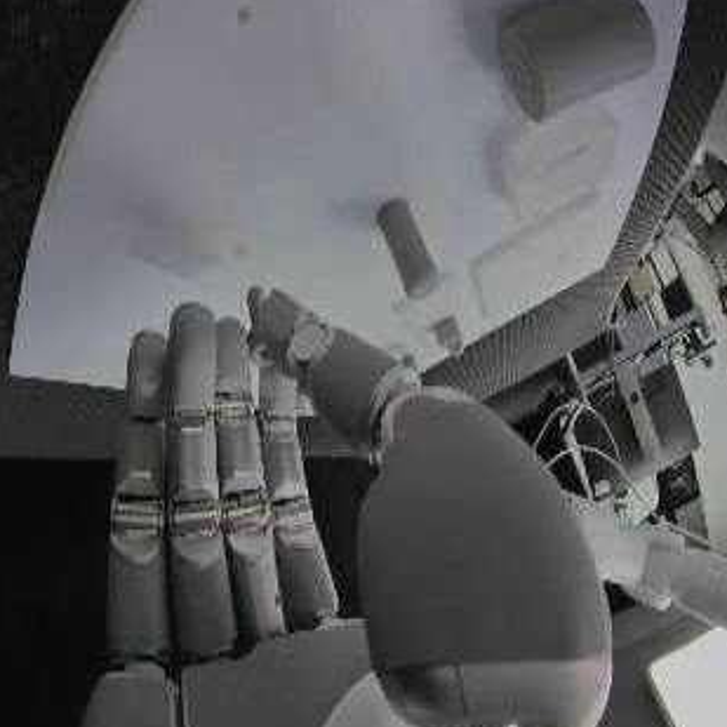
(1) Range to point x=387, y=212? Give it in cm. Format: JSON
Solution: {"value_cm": 14.9}
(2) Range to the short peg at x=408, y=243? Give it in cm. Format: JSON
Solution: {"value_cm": 14.0}
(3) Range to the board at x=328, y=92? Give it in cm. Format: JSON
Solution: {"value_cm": 10.2}
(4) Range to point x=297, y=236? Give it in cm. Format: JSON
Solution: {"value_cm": 15.2}
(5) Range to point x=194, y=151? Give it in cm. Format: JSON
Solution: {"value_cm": 9.6}
